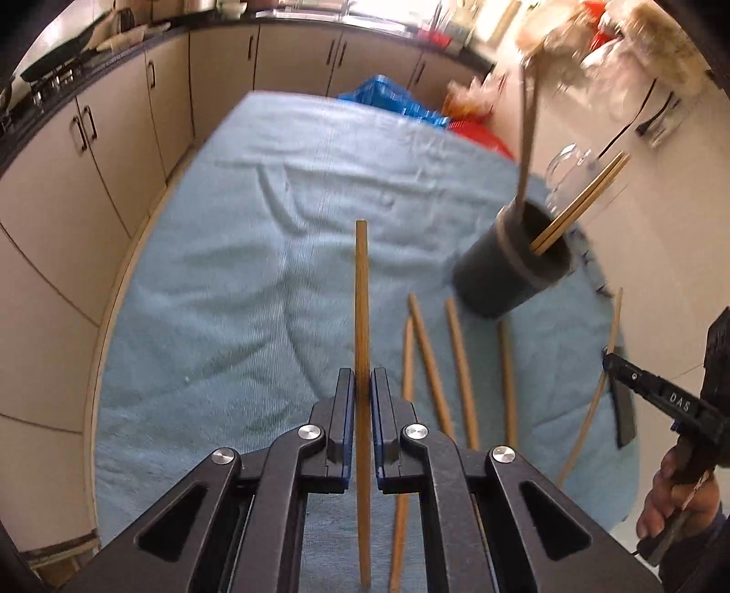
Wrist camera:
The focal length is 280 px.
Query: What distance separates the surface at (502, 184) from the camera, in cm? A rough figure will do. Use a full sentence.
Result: Seen from the camera, the surface at (502, 184) lies at a depth of 41 cm.
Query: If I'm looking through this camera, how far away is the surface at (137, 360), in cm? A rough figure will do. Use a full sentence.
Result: The distance between the lens and the surface at (137, 360) is 15 cm.
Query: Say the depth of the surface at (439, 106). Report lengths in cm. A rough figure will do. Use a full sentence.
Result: From the viewpoint of this photo, the surface at (439, 106) is 110 cm away.
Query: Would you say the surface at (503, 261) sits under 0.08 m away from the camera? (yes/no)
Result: No
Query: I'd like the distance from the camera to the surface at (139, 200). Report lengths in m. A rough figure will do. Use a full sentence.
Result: The estimated depth of the surface at (139, 200) from the camera is 0.83 m.
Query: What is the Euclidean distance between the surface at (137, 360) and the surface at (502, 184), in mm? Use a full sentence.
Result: As the crow flies, the surface at (137, 360) to the surface at (502, 184) is 537 mm.
